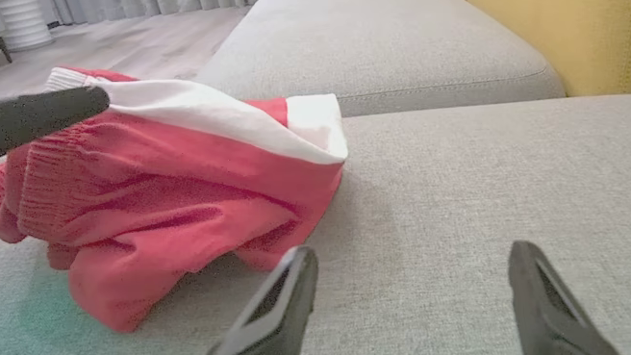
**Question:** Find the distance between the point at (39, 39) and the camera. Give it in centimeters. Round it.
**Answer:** Close to 324 cm.

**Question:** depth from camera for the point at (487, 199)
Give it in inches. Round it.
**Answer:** Looks like 11 in.

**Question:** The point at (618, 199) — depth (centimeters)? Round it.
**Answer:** Estimated at 26 cm.

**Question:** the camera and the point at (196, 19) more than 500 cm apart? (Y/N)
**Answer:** N.

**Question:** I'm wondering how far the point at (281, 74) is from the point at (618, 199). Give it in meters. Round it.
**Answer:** About 0.52 m.

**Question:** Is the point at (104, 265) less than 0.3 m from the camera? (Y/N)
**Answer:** Y.

